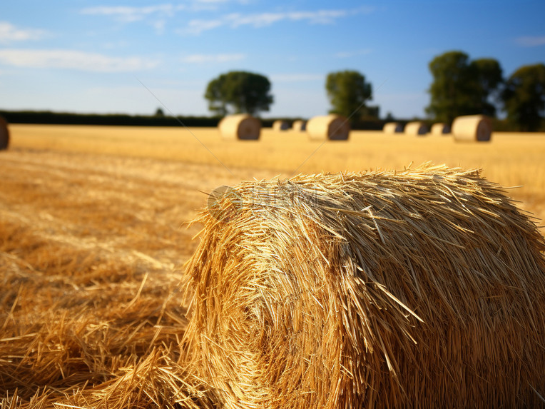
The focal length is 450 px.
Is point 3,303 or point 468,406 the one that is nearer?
point 468,406

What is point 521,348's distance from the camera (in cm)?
248

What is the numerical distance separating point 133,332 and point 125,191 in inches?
254

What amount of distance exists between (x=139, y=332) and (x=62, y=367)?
607mm

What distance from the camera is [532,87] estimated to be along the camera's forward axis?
63.5 m

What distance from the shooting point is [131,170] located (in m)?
13.0

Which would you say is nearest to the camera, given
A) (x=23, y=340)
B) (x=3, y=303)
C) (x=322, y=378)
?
(x=322, y=378)

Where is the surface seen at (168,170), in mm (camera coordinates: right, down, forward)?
(-3014, -994, 12888)

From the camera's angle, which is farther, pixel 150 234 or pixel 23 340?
pixel 150 234

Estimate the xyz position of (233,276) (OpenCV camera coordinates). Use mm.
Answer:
(-227, 420, 2595)

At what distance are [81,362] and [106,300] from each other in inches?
40.9

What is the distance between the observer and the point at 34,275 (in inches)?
181

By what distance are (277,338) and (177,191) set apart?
7441 mm

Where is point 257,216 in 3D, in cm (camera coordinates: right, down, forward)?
(-8, 7, 241)

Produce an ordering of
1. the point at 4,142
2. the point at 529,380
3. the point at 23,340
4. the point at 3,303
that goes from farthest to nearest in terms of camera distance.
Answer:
the point at 4,142 > the point at 3,303 > the point at 23,340 > the point at 529,380

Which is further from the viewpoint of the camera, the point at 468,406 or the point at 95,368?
the point at 95,368

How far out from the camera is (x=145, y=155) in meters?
17.0

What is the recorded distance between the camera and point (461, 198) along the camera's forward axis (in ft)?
8.67

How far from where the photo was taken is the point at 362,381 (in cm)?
198

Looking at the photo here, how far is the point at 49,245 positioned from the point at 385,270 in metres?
4.81

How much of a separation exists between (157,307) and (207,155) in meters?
12.6

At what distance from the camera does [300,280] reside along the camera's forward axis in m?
2.18

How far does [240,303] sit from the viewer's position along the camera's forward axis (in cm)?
256
